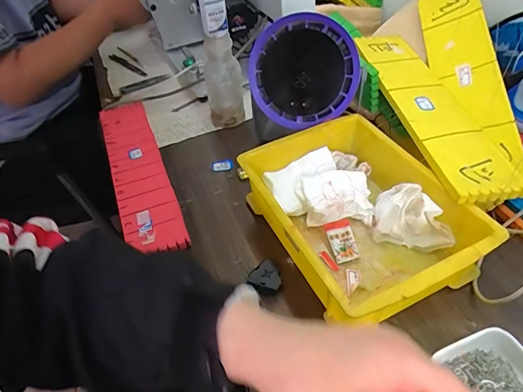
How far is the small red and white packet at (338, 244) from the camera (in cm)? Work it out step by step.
Endpoints: (335, 221), (348, 261)
Physical size ≈ 4.8 cm
Size in pixels = √((348 − 335)² + (261 − 221)²) = 42 px
Focal length ≈ 380 px
Depth = focal length × physical size / size in pixels = 380 × 4.8 / 42 = 43.4 cm
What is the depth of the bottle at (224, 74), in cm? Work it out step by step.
Endpoints: (216, 37), (231, 126)
Physical size ≈ 14.6 cm
Size in pixels = √((231 − 216)² + (126 − 37)²) = 90 px
Depth = focal length × physical size / size in pixels = 380 × 14.6 / 90 = 61.6 cm
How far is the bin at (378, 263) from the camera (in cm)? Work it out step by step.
Endpoints: (314, 126), (428, 296)
Physical size ≈ 23.3 cm
Size in pixels = √((428 − 314)² + (296 − 126)²) = 205 px
Depth = focal length × physical size / size in pixels = 380 × 23.3 / 205 = 43.2 cm
